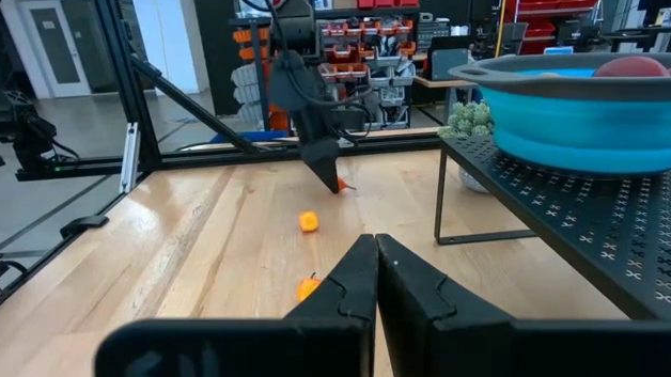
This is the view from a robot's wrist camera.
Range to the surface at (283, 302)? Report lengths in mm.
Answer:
363 mm or so.
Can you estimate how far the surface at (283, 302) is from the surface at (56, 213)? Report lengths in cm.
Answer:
Somewhere around 288.4 cm.
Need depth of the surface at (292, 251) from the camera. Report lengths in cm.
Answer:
About 44.9 cm.
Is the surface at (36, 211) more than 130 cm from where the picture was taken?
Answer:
Yep.
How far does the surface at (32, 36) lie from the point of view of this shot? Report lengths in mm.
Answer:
Somewhere near 4655 mm.
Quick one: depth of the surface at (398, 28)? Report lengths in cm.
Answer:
About 225.9 cm.
